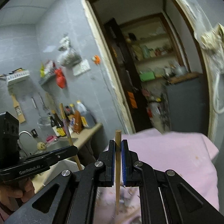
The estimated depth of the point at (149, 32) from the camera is 146.6cm.
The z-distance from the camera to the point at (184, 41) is 96.9cm.
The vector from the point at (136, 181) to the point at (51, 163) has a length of 12.8cm.
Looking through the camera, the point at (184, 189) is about 4.1cm away.
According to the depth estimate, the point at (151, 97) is 188.7cm from the camera.
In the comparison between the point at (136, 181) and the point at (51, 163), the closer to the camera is the point at (136, 181).
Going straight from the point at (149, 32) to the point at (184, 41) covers 76.2cm.
